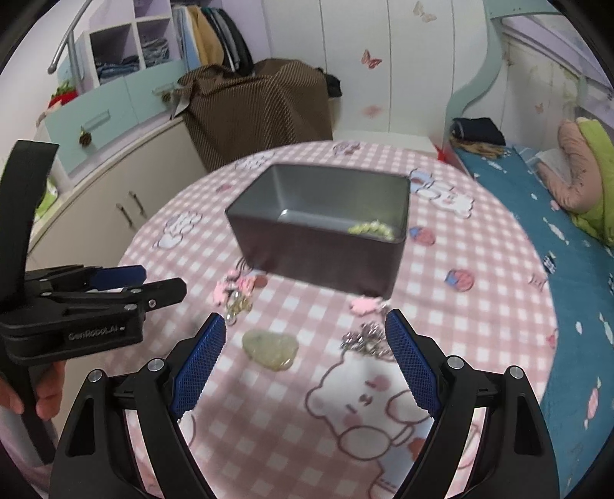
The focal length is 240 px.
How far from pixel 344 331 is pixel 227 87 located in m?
0.956

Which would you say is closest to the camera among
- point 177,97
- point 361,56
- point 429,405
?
point 429,405

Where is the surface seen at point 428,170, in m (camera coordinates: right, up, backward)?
(0.206, 0.140, -0.335)

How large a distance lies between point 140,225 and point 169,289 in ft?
2.583

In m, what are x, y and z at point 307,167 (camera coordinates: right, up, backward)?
(0.005, 0.091, -0.236)

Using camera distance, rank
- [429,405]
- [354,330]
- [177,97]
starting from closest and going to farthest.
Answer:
[429,405], [354,330], [177,97]

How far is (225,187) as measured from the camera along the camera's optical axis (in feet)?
1.218

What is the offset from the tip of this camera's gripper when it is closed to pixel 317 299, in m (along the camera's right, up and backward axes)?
(0.012, -0.002, -0.073)

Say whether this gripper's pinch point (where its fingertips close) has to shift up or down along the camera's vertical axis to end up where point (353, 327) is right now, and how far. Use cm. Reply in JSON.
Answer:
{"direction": "down", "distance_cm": 2.1}

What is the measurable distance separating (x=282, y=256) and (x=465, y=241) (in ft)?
0.667

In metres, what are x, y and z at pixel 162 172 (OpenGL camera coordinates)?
(-0.565, 0.334, -0.796)

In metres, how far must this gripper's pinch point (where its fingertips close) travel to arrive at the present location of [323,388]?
0.063

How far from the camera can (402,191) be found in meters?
0.212

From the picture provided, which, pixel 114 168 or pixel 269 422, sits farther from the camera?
pixel 114 168

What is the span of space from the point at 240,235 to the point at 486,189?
1.052 metres

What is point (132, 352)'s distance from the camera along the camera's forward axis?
0.178 metres

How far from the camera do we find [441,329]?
6.42 inches

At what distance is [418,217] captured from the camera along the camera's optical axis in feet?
0.852

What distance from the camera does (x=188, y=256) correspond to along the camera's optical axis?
0.263m

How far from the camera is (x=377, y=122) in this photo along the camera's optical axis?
1338mm

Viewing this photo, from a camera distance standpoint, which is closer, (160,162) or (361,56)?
(160,162)

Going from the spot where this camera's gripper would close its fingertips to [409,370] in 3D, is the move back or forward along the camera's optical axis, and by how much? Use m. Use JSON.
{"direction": "back", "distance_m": 0.047}

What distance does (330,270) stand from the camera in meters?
0.193

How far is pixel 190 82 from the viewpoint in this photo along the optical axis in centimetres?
76.0

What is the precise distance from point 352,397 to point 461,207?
0.271 metres

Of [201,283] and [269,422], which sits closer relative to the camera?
[269,422]

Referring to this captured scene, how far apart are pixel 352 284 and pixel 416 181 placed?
22.3 centimetres
